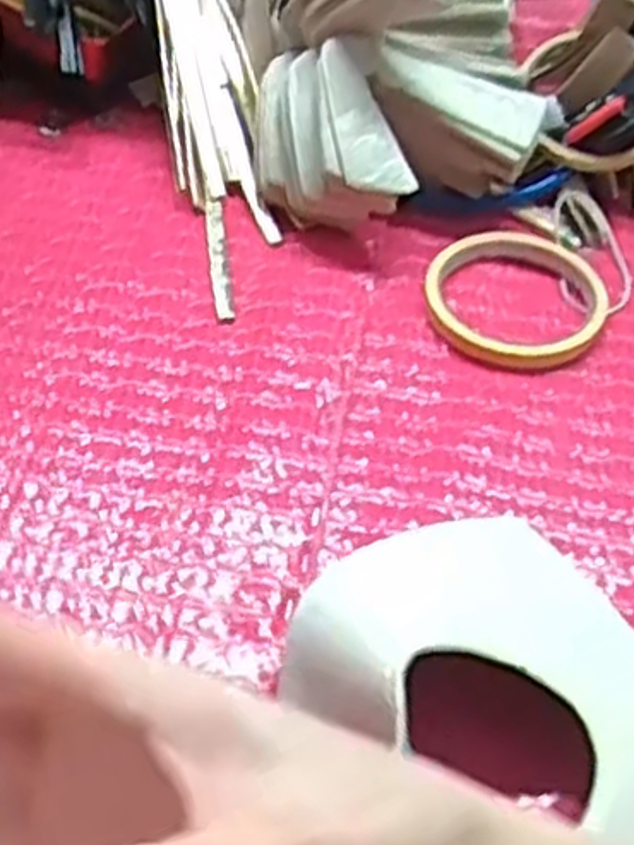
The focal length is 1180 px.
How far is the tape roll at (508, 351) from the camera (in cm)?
58.7
